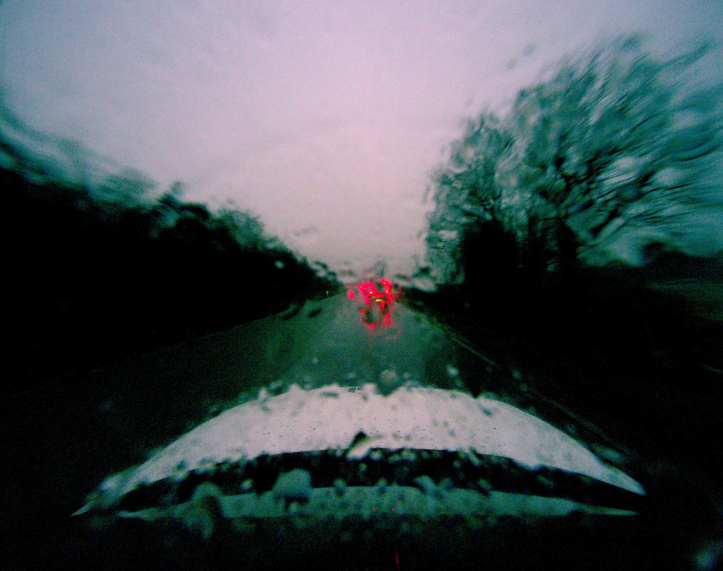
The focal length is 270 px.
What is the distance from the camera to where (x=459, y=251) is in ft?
82.6

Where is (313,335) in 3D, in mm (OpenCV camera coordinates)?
(-1658, 1586, 8386)

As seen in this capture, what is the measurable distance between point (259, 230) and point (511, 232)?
2136 centimetres

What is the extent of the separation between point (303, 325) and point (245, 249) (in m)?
16.4

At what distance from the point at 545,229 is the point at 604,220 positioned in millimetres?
3229

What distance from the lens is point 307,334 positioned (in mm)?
8537

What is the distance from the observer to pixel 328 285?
1603 inches

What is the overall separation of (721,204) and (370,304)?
19.3 m

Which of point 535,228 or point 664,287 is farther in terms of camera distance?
point 535,228

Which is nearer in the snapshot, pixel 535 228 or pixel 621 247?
pixel 621 247

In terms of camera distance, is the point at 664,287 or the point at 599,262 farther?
the point at 599,262

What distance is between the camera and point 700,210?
1362 centimetres

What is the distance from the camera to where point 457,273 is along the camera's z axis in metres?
26.7

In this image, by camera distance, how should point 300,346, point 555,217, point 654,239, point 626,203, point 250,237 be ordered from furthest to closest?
point 250,237
point 555,217
point 626,203
point 654,239
point 300,346

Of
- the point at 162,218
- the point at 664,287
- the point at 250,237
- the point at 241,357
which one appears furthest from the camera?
the point at 250,237

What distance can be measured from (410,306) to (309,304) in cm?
927

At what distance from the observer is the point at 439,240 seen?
26229 mm

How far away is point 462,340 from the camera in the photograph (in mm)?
7643

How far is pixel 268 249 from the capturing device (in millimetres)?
27113

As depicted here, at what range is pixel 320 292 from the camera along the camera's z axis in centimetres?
4052

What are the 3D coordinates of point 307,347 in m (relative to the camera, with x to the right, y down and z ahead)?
(-1.46, 1.56, 6.73)

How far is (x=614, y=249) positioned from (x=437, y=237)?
52.5ft

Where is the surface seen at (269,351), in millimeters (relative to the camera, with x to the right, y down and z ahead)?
(-2318, 1594, 6456)
